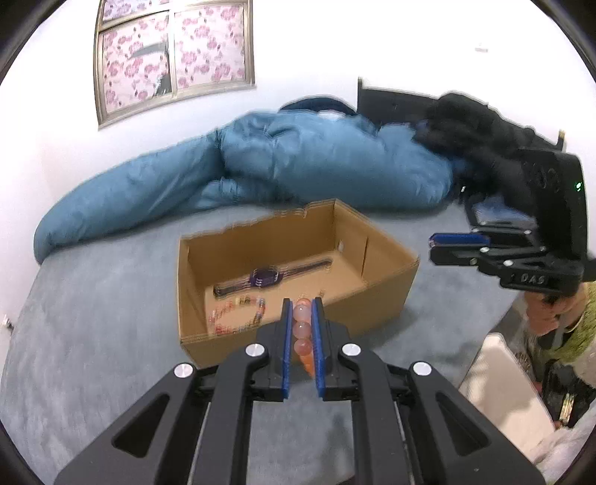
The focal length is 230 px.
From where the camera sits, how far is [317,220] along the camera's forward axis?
438mm

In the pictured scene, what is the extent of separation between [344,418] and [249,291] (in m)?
0.259

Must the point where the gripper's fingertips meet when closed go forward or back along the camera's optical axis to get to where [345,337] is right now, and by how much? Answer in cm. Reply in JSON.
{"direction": "back", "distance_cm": 4.3}

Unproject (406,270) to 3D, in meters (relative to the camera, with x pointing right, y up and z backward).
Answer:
(0.138, -0.024, -0.268)

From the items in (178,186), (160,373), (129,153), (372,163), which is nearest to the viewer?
(160,373)

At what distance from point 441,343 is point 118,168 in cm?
102.4

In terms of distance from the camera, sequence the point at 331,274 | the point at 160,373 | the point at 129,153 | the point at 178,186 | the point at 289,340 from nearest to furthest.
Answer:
the point at 289,340 < the point at 160,373 < the point at 331,274 < the point at 178,186 < the point at 129,153

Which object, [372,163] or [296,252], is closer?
[296,252]

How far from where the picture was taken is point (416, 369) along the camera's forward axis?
6.3cm

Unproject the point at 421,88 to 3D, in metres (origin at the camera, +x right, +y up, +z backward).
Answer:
(0.742, 0.981, -0.978)

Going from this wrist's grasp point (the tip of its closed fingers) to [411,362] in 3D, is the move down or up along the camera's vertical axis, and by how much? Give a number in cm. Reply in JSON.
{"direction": "down", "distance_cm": 11.7}

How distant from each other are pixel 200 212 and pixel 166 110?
1.404m

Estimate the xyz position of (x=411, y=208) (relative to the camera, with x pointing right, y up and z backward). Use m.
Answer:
(0.332, 0.127, -0.606)

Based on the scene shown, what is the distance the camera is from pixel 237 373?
6.4 cm

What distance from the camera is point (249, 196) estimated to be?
0.698m

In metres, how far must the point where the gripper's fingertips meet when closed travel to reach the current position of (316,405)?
0.177

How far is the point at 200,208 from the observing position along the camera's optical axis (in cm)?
68.4

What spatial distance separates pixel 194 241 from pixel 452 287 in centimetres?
48.5

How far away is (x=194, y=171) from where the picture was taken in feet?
2.045

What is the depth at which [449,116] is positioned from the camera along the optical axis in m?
0.609

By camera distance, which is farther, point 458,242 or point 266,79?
point 266,79

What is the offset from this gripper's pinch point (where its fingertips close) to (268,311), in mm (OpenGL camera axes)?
(-47, -60, -225)

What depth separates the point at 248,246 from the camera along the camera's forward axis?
1.323 ft

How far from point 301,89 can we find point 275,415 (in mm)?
2272

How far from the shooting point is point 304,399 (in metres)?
0.234

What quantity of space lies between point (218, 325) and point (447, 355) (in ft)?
1.157
